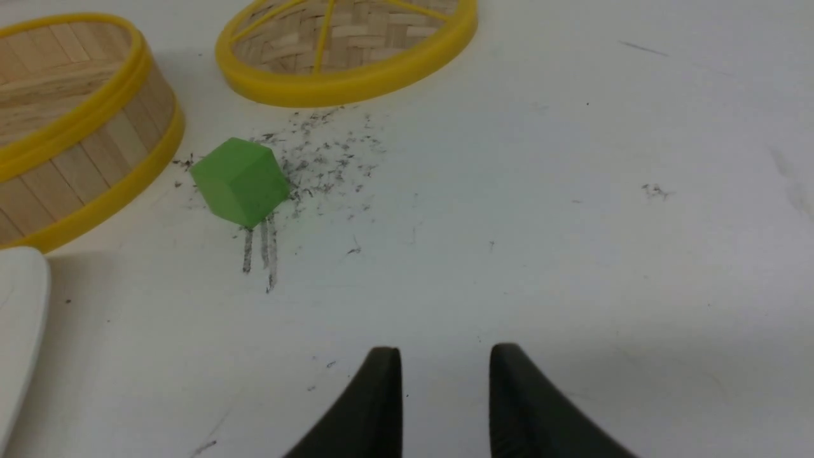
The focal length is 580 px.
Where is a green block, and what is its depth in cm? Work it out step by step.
Location: (238, 177)
Opposite edges: (216, 148), (267, 215)
Apparent size = sqrt((267 - 216)^2 + (215 - 148)^2) = 84 px
Actual size ≈ 4.7 cm
Depth = focal length * actual size / apparent size = 580 * 4.7 / 84 = 32.5 cm
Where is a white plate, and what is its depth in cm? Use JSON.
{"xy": [23, 264], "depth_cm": 30.1}
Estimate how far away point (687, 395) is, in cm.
21.8
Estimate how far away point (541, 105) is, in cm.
37.3
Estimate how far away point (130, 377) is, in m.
0.27
